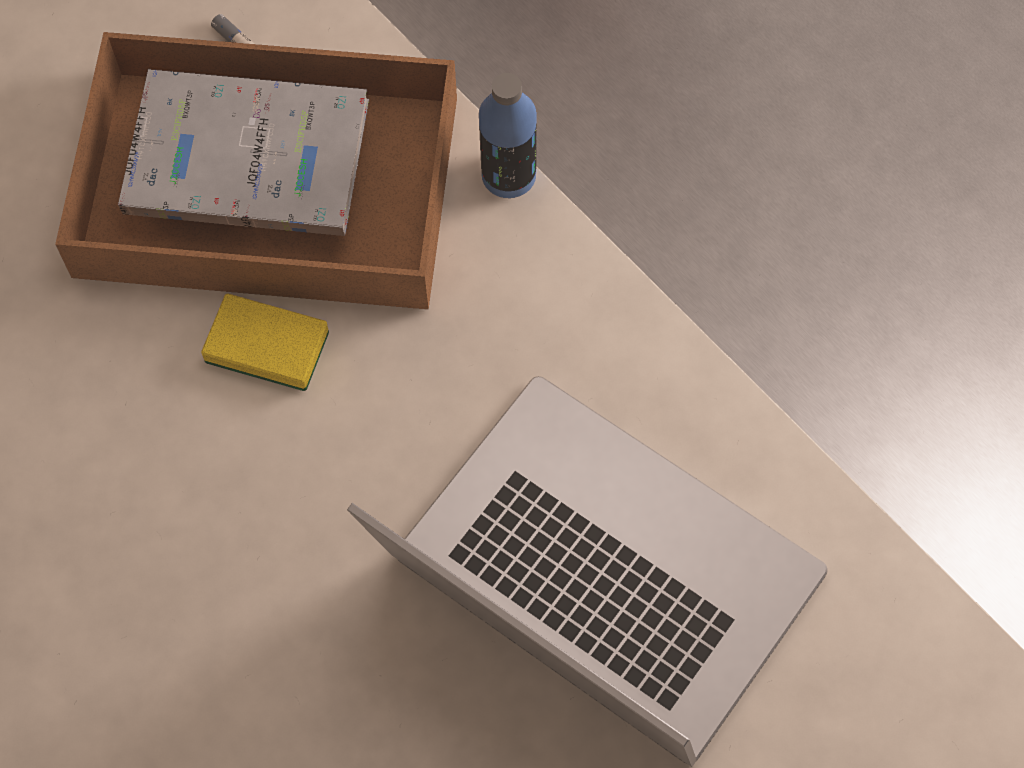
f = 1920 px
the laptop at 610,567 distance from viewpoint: 1.88 m.
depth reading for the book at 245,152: 2.00 m.
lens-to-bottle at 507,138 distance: 1.95 m.
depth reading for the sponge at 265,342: 1.97 m.
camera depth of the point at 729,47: 3.26 m.
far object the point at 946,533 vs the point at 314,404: The point at 946,533.
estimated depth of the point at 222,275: 1.98 m.
